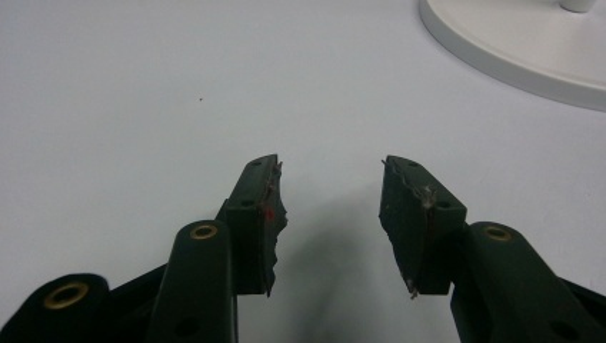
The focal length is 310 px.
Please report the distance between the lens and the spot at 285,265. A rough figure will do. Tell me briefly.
The spot at 285,265 lies at roughly 12 centimeters from the camera.
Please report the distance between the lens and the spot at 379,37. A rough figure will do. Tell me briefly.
The spot at 379,37 lies at roughly 22 centimeters from the camera.
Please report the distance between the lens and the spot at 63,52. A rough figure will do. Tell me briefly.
The spot at 63,52 lies at roughly 21 centimeters from the camera.
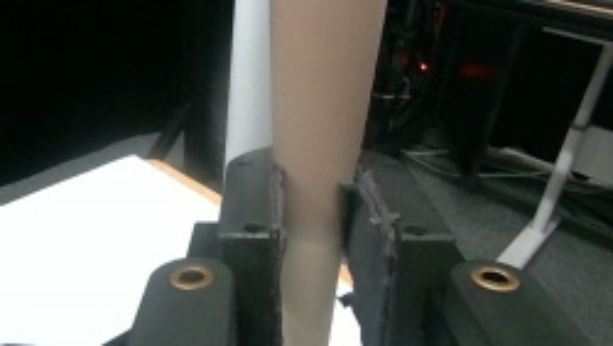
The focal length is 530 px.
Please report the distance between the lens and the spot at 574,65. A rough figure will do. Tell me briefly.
The spot at 574,65 lies at roughly 190 centimeters from the camera.
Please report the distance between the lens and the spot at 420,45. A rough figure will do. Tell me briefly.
The spot at 420,45 lies at roughly 212 centimeters from the camera.
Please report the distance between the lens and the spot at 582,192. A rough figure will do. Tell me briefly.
The spot at 582,192 lies at roughly 203 centimeters from the camera.
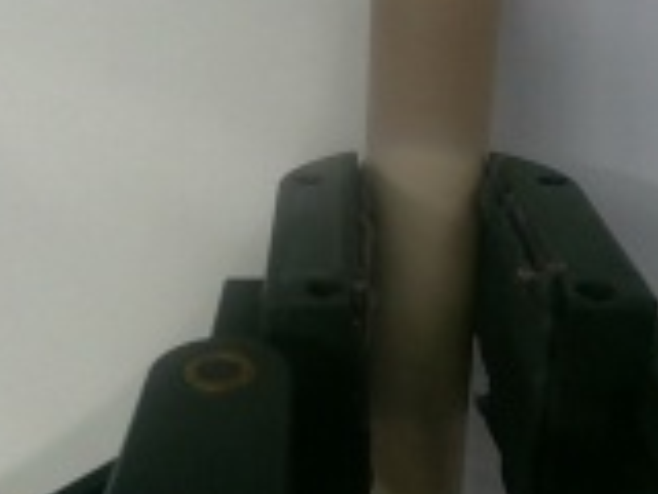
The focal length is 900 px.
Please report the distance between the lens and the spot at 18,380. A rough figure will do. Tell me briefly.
The spot at 18,380 lies at roughly 13 centimeters from the camera.
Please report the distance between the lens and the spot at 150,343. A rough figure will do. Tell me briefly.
The spot at 150,343 lies at roughly 13 centimeters from the camera.
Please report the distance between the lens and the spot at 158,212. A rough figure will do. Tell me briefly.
The spot at 158,212 lies at roughly 13 centimeters from the camera.
